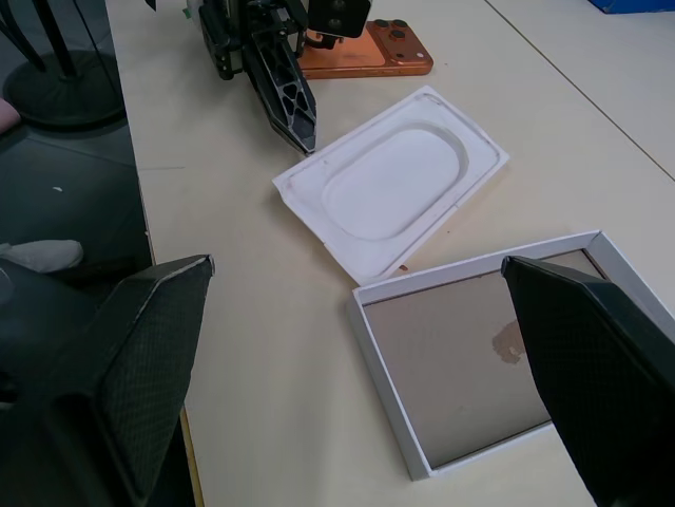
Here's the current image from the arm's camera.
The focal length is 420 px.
> Is the spot at (x=192, y=78) nearer to the camera than the spot at (x=399, y=276), or the other way round?
the spot at (x=399, y=276)
> Say the depth of the spot at (x=445, y=67). (in mm)
approximately 403mm
> Work out how far the spot at (x=335, y=255) is from the camera's viewpoint. (in mm)
approximately 246mm
> Quick one: depth of the spot at (x=272, y=416), in mm?
approximately 191mm
> Guess how far the spot at (x=274, y=431) is from the lens. (in mm)
approximately 187mm
> Guess how far the spot at (x=289, y=99) is from the lens. (in mm)
approximately 261mm
> how far is the spot at (x=445, y=67) from the spot at (x=192, y=78) in real life
(in mm)
approximately 238mm
